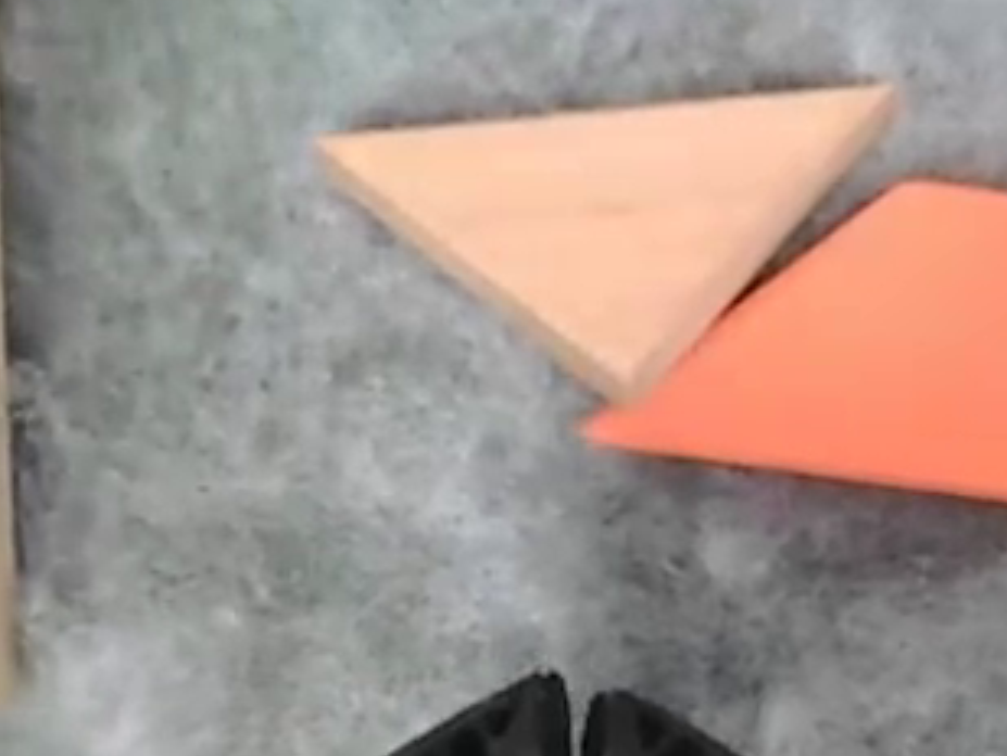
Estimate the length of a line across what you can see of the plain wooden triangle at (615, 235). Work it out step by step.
Real size ≈ 2.4 cm
Opposite edges: (604, 108), (631, 397)
Size in pixels = √((631 − 604)² + (397 − 108)²) = 290 px
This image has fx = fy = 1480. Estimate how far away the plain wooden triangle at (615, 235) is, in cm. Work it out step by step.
Depth = focal length × real size ÷ size in pixels = 1480 × 2.4 ÷ 290 = 12.2 cm
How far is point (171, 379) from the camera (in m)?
0.132
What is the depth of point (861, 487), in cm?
13.3
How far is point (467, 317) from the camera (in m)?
0.132
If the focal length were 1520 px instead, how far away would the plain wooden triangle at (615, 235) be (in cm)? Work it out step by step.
Depth = focal length × real size ÷ size in pixels = 1520 × 2.4 ÷ 290 = 12.6 cm
